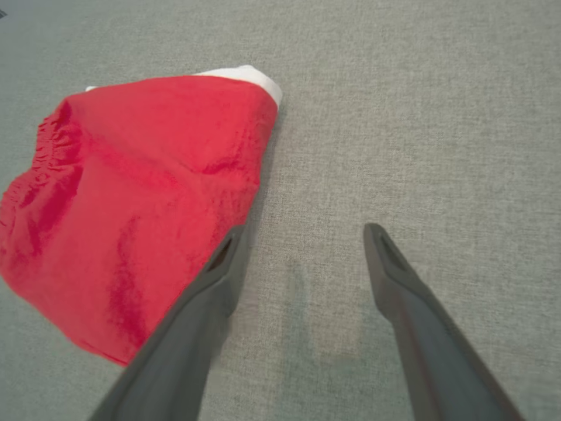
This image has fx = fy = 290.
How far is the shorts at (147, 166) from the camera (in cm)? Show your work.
Physical size ≈ 17.3 cm
Opposite edges: (33, 305), (228, 68)
Apparent size = √((228 − 33)² + (305 − 68)²) = 307 px
Distance = focal length × physical size / apparent size = 290 × 17.3 / 307 = 16.3 cm
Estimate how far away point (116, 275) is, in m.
0.145
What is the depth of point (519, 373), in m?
0.132
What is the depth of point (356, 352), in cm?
15.1
